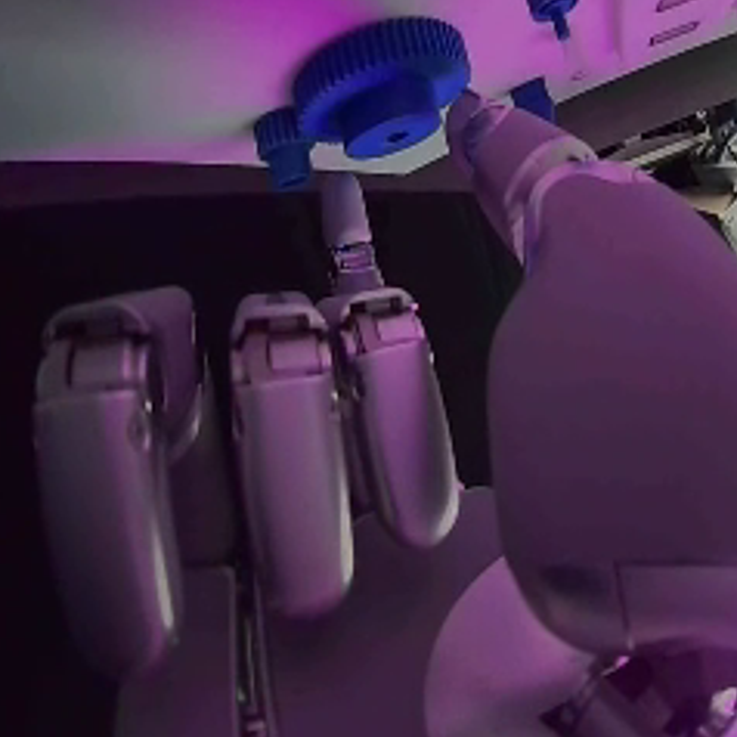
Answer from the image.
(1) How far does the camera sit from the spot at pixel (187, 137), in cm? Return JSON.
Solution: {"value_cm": 14.1}
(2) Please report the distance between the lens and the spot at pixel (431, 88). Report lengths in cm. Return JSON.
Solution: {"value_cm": 12.0}
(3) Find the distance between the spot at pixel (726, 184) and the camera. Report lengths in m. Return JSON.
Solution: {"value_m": 1.105}
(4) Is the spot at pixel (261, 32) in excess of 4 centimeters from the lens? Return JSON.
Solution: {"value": true}
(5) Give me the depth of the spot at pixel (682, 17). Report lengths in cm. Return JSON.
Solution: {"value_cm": 10.7}
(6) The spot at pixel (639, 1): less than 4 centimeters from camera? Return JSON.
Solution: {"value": false}
